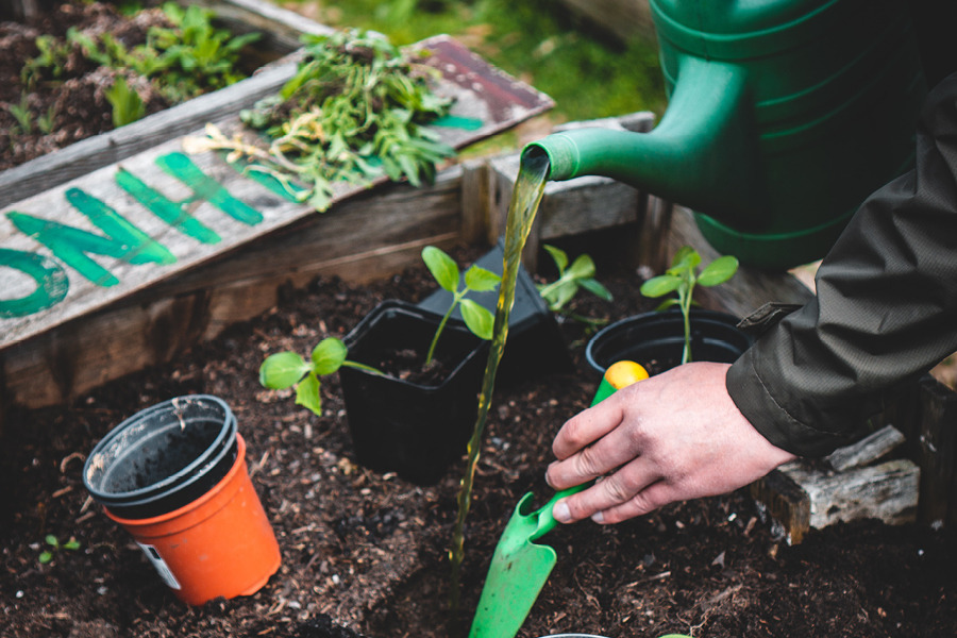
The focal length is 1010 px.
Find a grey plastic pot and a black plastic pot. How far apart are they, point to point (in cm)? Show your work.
Grey plastic pot: at (163, 456), depth: about 64.6 cm
Black plastic pot: at (405, 404), depth: about 66.8 cm
Gap in the image plane: about 15.6 cm
Depth gap = 66.8 - 64.6 = 2.2 cm
Total distance = sqrt(gap in the image plane^2 + depth gap^2) = sqrt(15.6^2 + 2.2^2) = 15.8 cm
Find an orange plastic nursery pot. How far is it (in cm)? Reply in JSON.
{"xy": [187, 497], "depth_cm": 59.7}
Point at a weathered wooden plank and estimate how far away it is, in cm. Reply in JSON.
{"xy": [842, 487], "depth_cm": 64.1}
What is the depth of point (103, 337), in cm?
79.2
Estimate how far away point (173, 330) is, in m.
0.823
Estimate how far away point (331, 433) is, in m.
0.762
